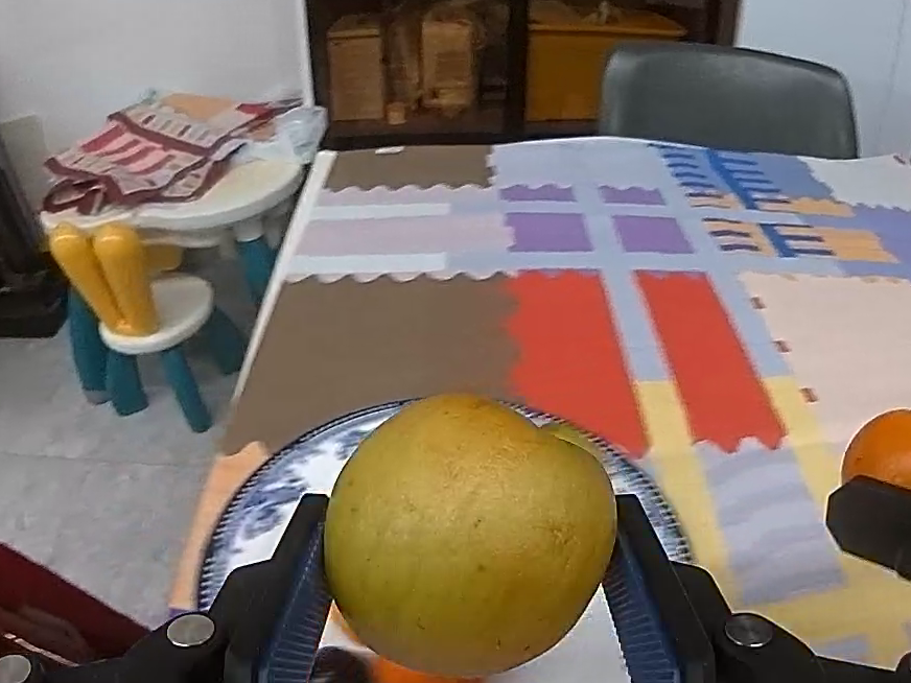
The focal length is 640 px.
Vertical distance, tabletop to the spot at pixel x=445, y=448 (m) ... 0.19
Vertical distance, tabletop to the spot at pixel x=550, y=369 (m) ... 0.00
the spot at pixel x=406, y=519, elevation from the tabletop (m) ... 0.18
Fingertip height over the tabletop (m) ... 0.15
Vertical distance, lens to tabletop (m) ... 0.26
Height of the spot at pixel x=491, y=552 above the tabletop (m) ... 0.18
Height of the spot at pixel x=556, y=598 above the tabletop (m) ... 0.17
